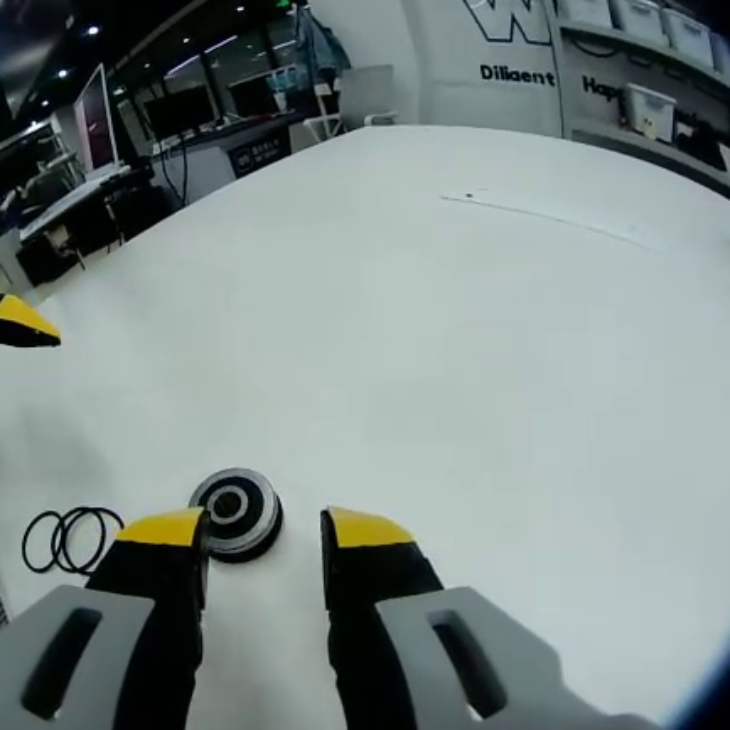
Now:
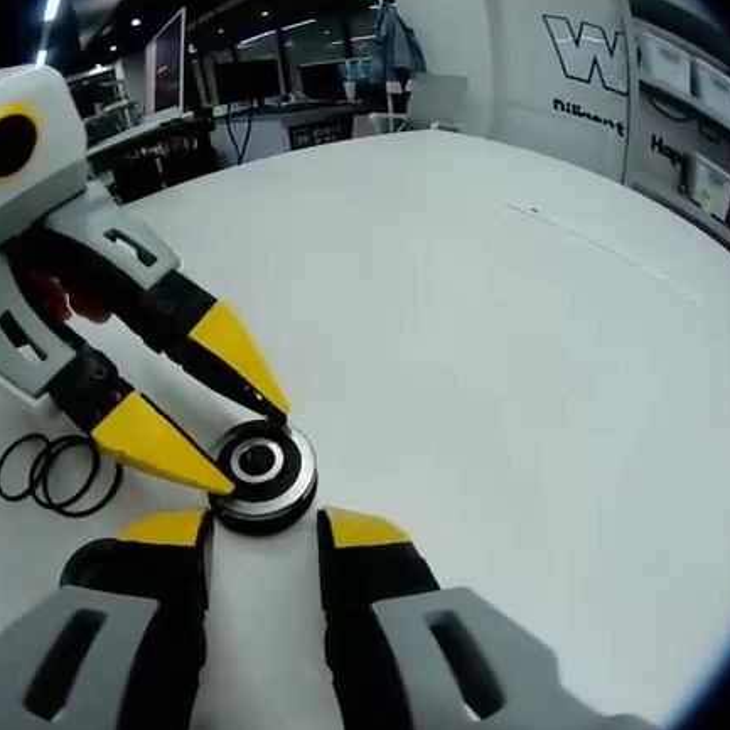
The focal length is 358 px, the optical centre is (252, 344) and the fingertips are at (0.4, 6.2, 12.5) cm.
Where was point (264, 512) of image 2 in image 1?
[240, 545]
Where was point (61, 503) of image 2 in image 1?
[83, 566]
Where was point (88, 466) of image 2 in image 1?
[97, 530]
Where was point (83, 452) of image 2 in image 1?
[91, 520]
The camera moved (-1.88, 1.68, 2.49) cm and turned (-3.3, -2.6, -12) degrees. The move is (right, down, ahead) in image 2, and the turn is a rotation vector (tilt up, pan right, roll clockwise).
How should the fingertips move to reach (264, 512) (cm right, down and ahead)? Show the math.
Match in image 1: (240, 545)
Lens distortion: too large to triangulate
Depth ≈ 11.1 cm
Right of the camera ≈ 0.4 cm
Down from the camera ≈ 5.7 cm
From the fingertips = (right, down, depth) - fingertips = (0.4, 5.7, 11.1) - (0.4, 6.2, 12.5) = (0.0, -0.5, -1.4) cm
Would the fingertips close on that exact spot? yes
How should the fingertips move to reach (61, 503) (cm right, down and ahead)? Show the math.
Match in image 1: (83, 566)
Lens distortion: too large to triangulate
Depth ≈ 13.8 cm
Right of the camera ≈ -8.9 cm
Down from the camera ≈ 7.4 cm
From the fingertips = (right, down, depth) - fingertips = (-8.9, 7.4, 13.8) - (0.4, 6.2, 12.5) = (-9.3, 1.2, 1.3) cm
Would the fingertips close on that exact spot? no
